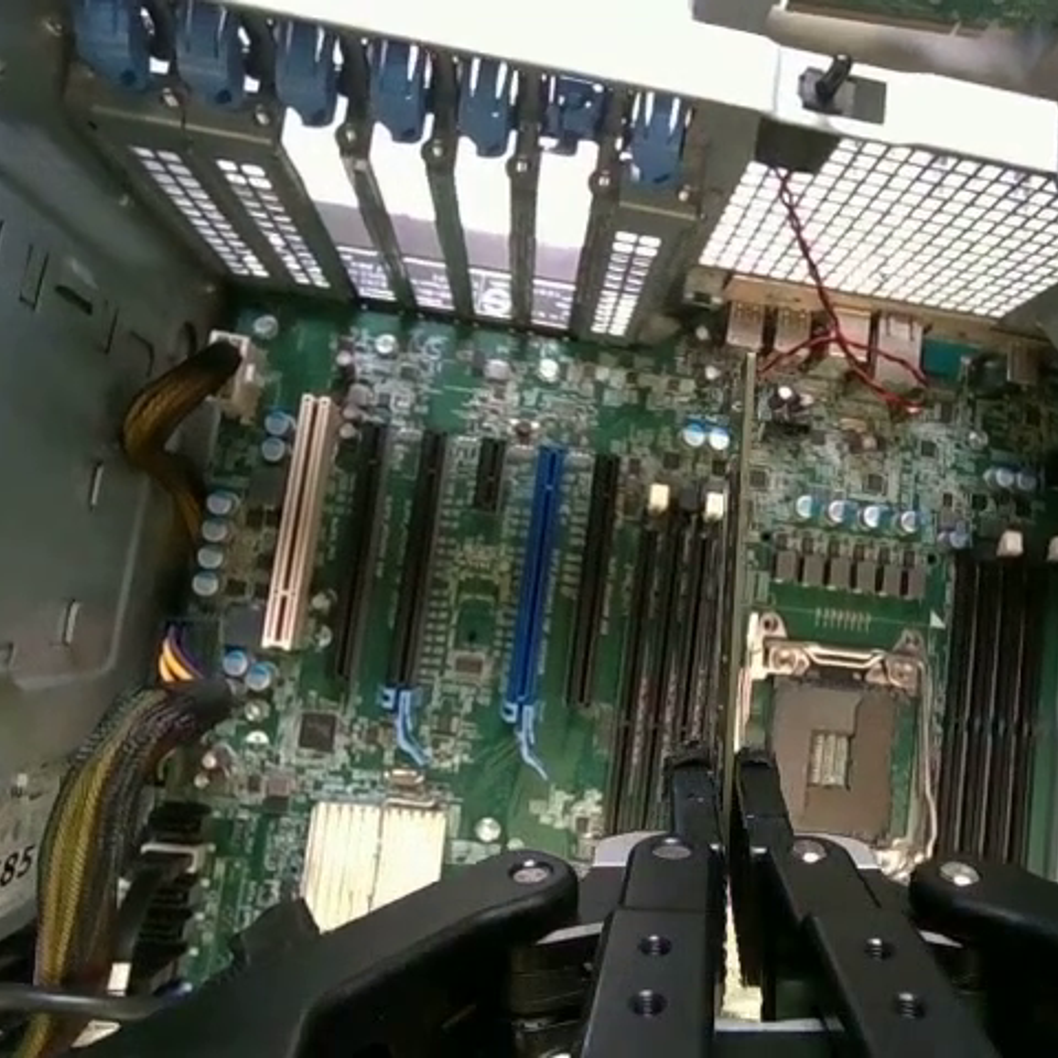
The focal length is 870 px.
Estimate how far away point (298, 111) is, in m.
0.197
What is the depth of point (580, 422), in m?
0.319
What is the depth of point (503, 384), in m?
0.316
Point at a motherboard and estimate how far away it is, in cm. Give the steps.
Location: (508, 567)
Endpoints: (176, 638), (946, 679)
Size in the image = sqrt((946 - 176)**2 + (679 - 638)**2) = 771 px
Actual size ~ 26.8 cm
Distance from the camera = focal length * actual size / size in the image = 870 * 26.8 / 771 = 30.2 cm
